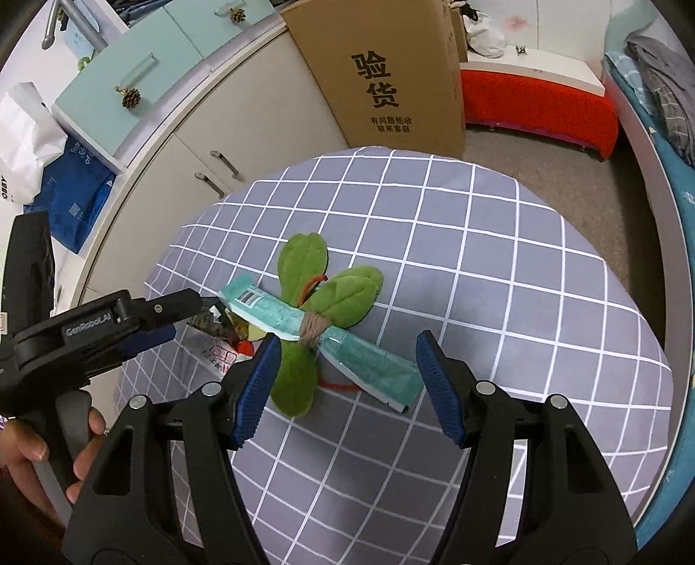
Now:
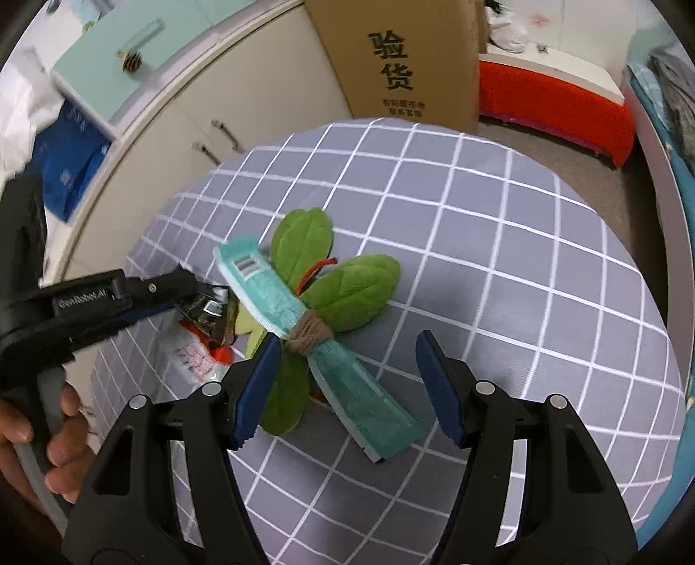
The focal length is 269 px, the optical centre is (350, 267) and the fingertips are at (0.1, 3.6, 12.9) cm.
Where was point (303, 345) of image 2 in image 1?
[310, 339]
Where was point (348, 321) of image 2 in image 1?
[343, 320]
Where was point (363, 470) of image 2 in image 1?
[366, 444]
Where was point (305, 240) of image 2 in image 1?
[305, 259]
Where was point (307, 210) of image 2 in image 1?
[306, 234]
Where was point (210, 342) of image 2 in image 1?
[231, 341]
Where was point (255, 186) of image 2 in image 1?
[259, 215]
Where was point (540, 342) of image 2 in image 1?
[504, 326]
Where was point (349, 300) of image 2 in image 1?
[344, 303]
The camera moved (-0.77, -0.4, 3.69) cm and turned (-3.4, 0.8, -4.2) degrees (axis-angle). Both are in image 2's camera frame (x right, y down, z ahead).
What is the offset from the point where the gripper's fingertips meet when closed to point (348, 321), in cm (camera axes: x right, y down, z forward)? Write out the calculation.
Match in image 1: (343, 320)
Lens distortion: small
Corrected for the turn = (343, 320) rotated by (3.4, -0.8, 4.2) degrees = (336, 303)
Shift in y = 303 - 321 = -18 px
Pixels from centre = 303 - 267 = 36 px
Depth = (focal length * move down - pixels from centre * move ahead) / shift = (269 * (-0.4) - 36 * 3.69) / (-18) = (-107.6 - 132.84) / (-18) = -240.44 / (-18) = 13.4 cm
Right of the camera = (x - centre x) * depth / focal length = (348 - 350) * 13.4 / 269 = -0.1 cm
Down from the camera = (y - centre y) * depth / focal length = (321 - 267) * 13.4 / 269 = 2.7 cm
Offset = (right, down, depth) - fingertips = (-0.1, 2.7, 13.4) - (0.1, 3.6, 12.9) = (-0.2, -0.9, 0.5) cm
Between the fingers? maybe
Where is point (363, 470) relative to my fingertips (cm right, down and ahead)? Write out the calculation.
Match in image 1: (366, 444)
Lens distortion: too large to triangulate
Depth by eye ~ 11.1 cm
Right of the camera ~ 0.7 cm
Down from the camera ~ 10.6 cm
Offset = (right, down, depth) - fingertips = (0.7, 10.6, 11.1) - (0.1, 3.6, 12.9) = (0.6, 7.0, -1.8) cm
Between the fingers? no
